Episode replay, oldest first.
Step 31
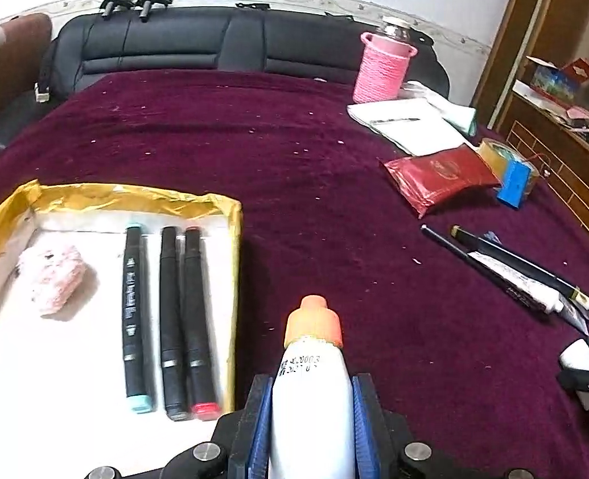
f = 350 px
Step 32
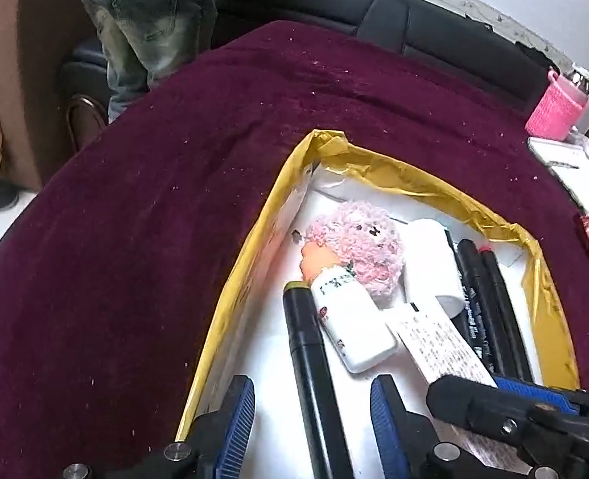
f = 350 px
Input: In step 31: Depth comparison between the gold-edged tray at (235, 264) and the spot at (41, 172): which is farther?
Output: The spot at (41, 172).
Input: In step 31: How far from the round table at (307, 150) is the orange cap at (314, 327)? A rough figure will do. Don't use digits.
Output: Thirty-three centimetres.
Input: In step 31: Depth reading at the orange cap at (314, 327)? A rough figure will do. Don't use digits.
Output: Twelve centimetres.
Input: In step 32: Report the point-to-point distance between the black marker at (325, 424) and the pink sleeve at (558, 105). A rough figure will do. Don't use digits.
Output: Sixty-five centimetres.
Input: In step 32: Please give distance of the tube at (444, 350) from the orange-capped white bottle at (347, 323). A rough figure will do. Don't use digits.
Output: Five centimetres.
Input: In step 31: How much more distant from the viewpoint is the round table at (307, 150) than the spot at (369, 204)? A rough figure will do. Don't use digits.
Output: Seven centimetres.
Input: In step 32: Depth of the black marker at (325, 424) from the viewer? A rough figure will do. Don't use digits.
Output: Twelve centimetres.
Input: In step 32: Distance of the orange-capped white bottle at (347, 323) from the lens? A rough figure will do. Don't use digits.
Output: Fifteen centimetres.
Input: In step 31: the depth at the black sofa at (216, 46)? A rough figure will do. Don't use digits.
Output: One hundred twenty-seven centimetres.
